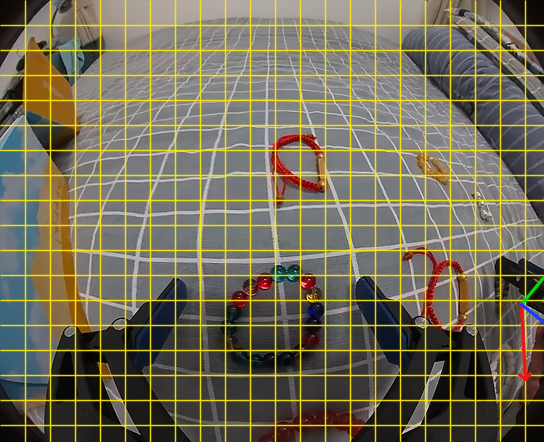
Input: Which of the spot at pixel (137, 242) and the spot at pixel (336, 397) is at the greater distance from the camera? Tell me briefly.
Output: The spot at pixel (137, 242) is further away.
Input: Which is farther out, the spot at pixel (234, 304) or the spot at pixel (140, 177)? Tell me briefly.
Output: The spot at pixel (140, 177) is the farther one.
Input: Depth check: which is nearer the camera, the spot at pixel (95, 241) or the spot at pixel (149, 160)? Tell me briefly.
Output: The spot at pixel (95, 241) is nearer the lens.
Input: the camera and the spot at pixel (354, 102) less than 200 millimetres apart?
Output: no
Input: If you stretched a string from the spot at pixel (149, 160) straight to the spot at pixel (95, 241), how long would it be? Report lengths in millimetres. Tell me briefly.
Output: That's roughly 94 millimetres.
